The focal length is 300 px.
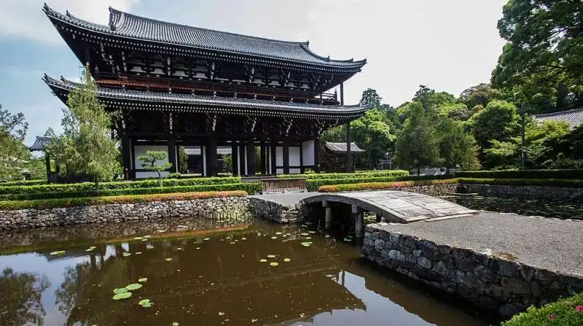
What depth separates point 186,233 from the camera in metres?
11.1

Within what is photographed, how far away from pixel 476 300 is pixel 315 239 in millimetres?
5290

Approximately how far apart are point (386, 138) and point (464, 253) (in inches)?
1508

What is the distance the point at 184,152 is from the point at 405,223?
24556 millimetres

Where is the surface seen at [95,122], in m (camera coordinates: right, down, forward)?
(-9.25, -1.93, 14.02)

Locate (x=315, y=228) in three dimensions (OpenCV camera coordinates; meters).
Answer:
(0.93, 2.51, 11.34)

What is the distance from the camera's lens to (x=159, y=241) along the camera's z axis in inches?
398

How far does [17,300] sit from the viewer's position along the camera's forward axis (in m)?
5.90

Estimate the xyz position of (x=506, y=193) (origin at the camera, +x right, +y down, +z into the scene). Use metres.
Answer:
(15.00, 2.13, 20.66)

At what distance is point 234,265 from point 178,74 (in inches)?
670

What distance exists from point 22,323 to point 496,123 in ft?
120

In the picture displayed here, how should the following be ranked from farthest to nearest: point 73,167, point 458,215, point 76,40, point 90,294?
point 76,40 → point 73,167 → point 458,215 → point 90,294

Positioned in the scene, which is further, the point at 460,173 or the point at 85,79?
the point at 460,173

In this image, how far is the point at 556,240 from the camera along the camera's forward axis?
18.8 ft

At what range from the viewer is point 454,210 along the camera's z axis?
881 cm

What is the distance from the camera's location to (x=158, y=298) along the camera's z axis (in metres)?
5.66

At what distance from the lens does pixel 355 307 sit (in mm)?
5270

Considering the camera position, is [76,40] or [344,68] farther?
[344,68]

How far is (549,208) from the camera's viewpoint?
14539 mm

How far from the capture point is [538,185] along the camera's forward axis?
19328mm

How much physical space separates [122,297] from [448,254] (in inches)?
246

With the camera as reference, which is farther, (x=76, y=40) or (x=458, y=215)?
(x=76, y=40)

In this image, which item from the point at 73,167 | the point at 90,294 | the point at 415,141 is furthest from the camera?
the point at 415,141
